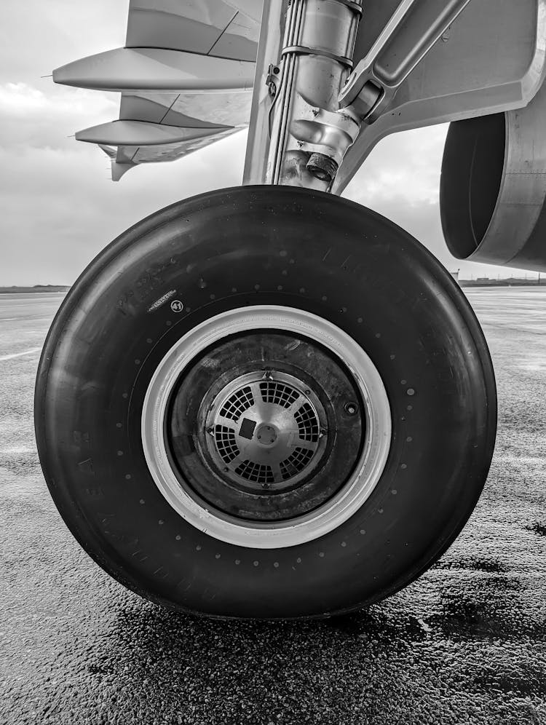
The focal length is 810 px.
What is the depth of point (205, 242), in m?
1.966
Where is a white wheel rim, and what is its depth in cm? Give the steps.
Pixel: (333, 504)
Endpoints: (145, 394), (384, 464)
Size in pixels = sqrt((384 - 145)**2 + (464 - 394)**2) = 249 px
True size ~ 60.9 cm
Distance from the camera = focal length * true size / size in pixels = 810 * 60.9 / 249 = 198.1 cm
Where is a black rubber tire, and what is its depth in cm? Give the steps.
Pixel: (283, 274)
Endpoints: (36, 401), (494, 394)
Size in pixels = sqrt((494 - 36)**2 + (401 - 394)**2) = 458 px
True size ~ 111.8 cm
Distance from the camera = focal length * true size / size in pixels = 810 * 111.8 / 458 = 197.7 cm
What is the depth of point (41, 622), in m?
2.119
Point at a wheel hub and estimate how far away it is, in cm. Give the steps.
Pixel: (309, 384)
Endpoints: (143, 424), (390, 428)
Size in pixels = sqrt((390 - 143)**2 + (428 - 424)**2) = 247 px
True size ~ 61.3 cm
Distance from the camera = focal length * true size / size in pixels = 810 * 61.3 / 247 = 201.0 cm
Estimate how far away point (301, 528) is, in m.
1.986
